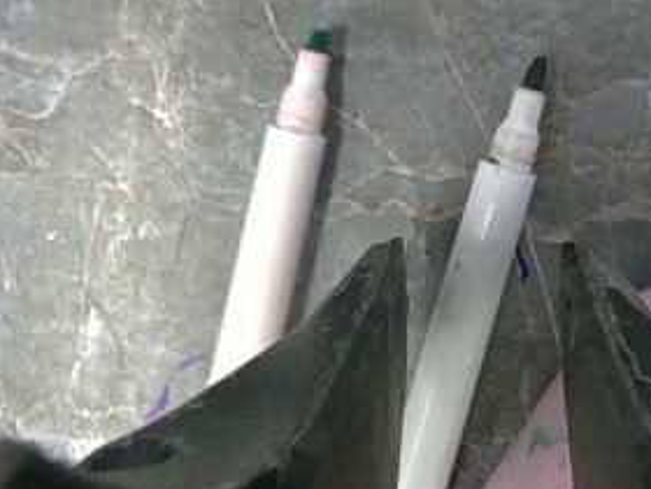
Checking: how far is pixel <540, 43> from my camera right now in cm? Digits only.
15.1

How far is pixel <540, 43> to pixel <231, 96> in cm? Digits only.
4.9

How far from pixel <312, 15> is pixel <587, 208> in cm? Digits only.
5.2

